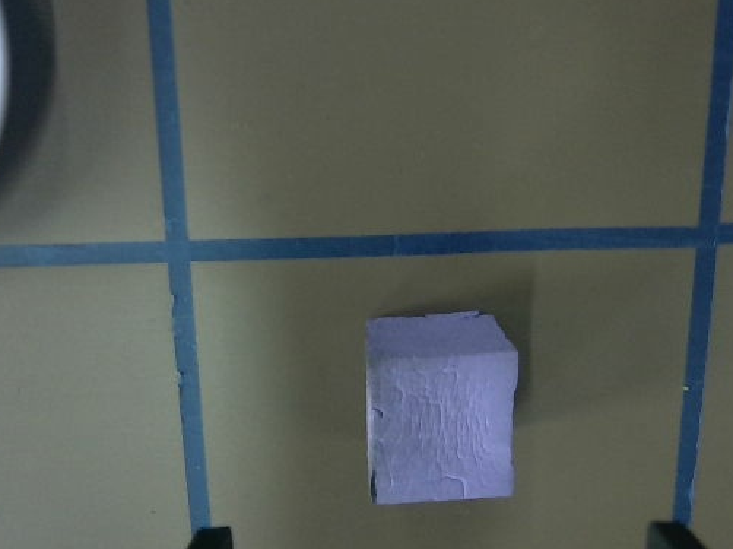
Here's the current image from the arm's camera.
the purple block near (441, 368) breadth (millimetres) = 54
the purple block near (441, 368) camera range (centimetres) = 25
